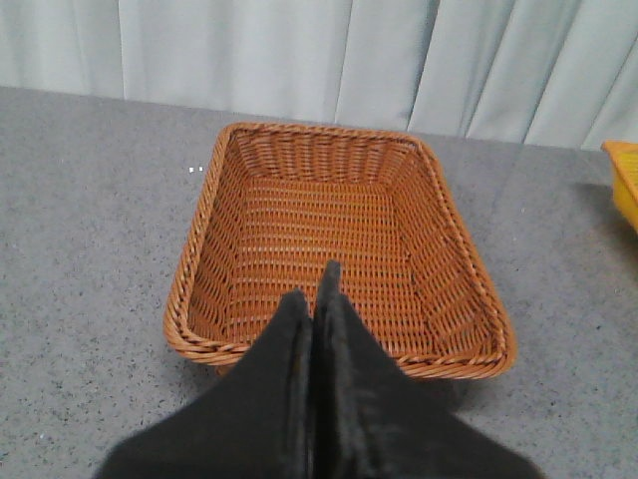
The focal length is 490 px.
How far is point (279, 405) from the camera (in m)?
0.069
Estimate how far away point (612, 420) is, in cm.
38.0
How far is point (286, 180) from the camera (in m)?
0.584
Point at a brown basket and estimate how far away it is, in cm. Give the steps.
Location: (204, 254)
Endpoints: (186, 241), (480, 258)
Size in the image = √((480 - 186)² + (258 - 241)²) = 294 px
Physical size ≈ 24.4 cm
Depth = focal length × physical size / size in the image = 490 × 24.4 / 294 = 40.7 cm
